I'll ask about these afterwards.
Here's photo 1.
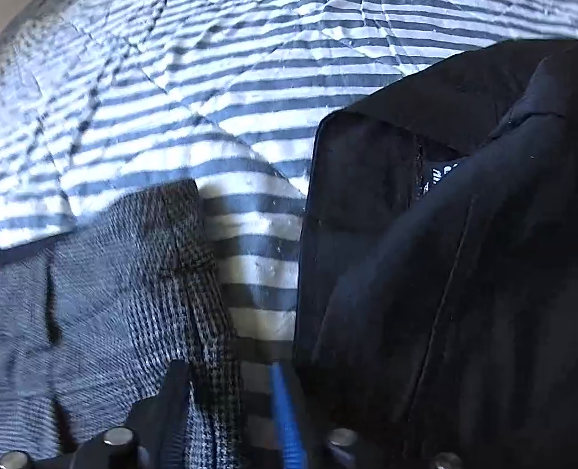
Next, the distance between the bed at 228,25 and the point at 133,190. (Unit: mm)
around 166 millimetres
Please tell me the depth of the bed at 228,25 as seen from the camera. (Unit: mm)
around 253 millimetres
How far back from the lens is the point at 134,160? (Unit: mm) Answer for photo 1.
around 202 millimetres
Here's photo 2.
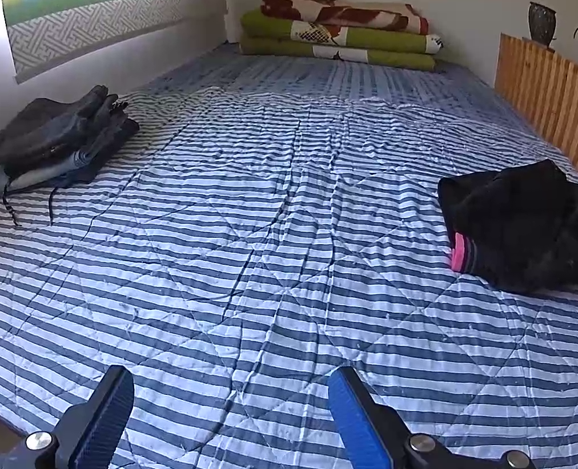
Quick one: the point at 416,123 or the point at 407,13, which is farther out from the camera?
the point at 407,13
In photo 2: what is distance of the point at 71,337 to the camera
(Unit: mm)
around 313 millimetres
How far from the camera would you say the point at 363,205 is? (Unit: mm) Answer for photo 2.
around 497 millimetres
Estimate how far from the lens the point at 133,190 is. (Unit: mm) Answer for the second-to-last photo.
around 192 millimetres
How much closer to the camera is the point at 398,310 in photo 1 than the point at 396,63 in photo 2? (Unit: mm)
1211 millimetres
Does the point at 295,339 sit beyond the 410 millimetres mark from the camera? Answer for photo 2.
no
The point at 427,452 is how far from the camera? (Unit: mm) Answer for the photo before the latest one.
around 100 millimetres
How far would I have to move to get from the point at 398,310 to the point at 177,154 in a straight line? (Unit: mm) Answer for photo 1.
around 147 millimetres
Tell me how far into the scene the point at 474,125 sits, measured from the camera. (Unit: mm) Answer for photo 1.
around 146 millimetres
